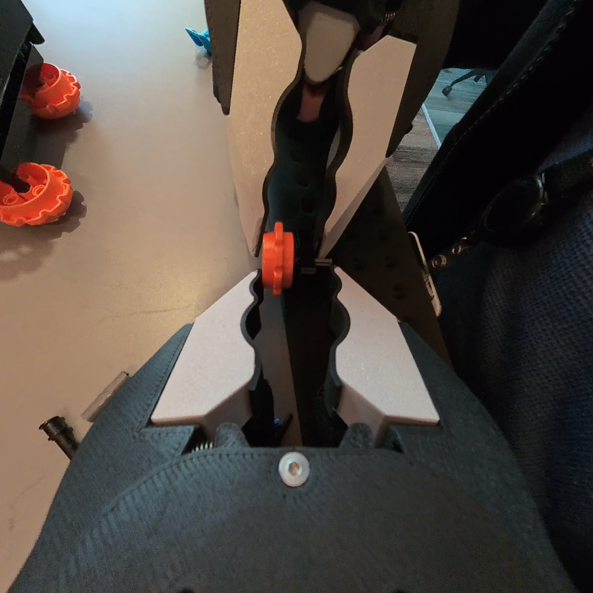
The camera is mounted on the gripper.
the spot at pixel (263, 87) depth estimate = 101 mm
dist the spot at pixel (533, 322) to the spot at pixel (558, 261) = 31 mm
sensor-to-spot at pixel (533, 322) distance = 127 mm
distance camera to the spot at pixel (345, 401) = 69 mm
point-to-point distance the spot at pixel (173, 51)–the spot at pixel (115, 207) = 161 mm
the spot at pixel (251, 101) range from camera = 102 mm
closer: the spot at pixel (115, 207) or the spot at pixel (173, 51) = the spot at pixel (115, 207)
the spot at pixel (558, 261) distance to camera = 118 mm
